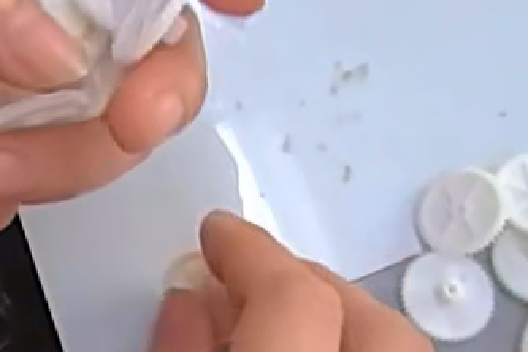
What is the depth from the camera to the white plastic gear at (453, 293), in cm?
25.1
